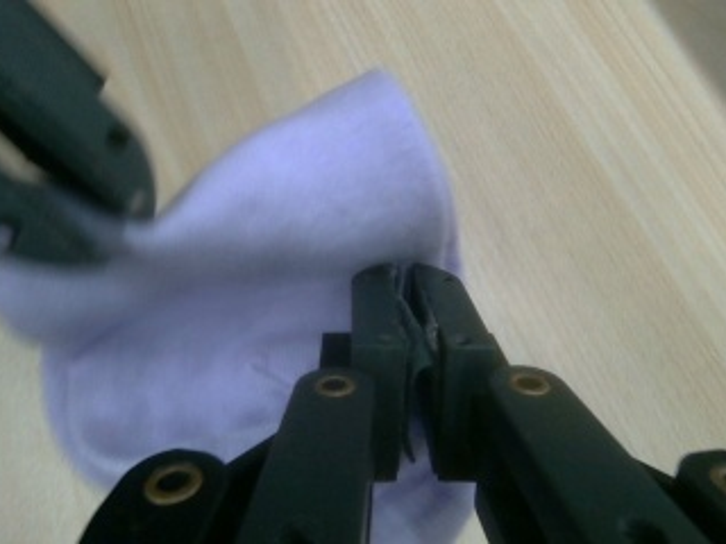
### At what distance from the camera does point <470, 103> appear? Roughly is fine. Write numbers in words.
fourteen centimetres

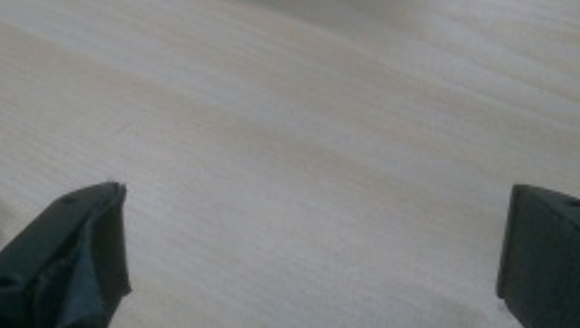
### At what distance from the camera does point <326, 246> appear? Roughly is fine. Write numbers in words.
fourteen centimetres

